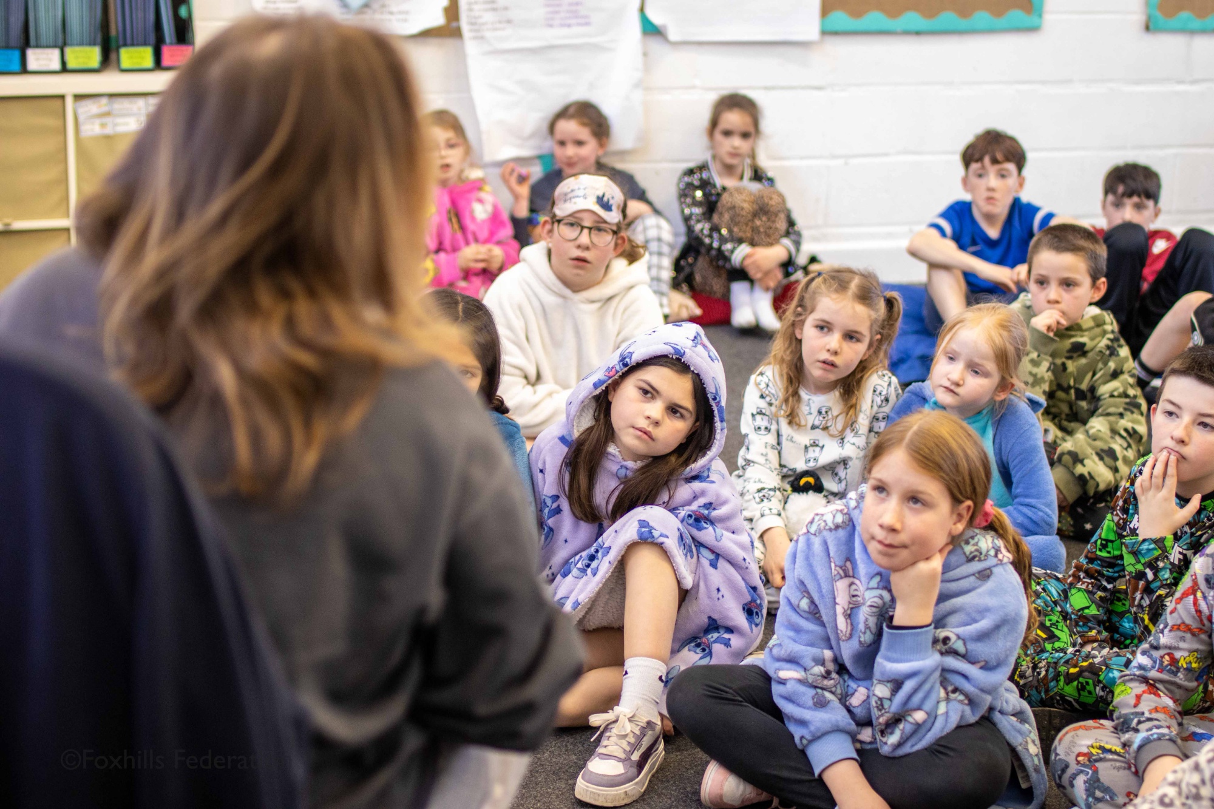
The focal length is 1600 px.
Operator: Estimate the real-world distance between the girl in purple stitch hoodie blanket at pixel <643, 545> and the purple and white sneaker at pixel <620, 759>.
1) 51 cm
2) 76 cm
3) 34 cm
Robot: 3
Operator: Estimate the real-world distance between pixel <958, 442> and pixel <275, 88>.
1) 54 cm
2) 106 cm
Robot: 2
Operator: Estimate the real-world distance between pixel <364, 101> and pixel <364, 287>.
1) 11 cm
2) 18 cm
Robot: 2
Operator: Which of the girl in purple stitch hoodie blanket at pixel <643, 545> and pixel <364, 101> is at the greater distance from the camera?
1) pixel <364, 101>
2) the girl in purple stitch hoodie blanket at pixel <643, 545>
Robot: 2
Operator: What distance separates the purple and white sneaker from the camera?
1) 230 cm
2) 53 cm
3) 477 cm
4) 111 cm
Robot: 1
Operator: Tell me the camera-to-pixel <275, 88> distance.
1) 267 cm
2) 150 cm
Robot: 2
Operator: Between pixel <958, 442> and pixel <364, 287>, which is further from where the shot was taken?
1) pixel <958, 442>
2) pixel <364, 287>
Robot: 1
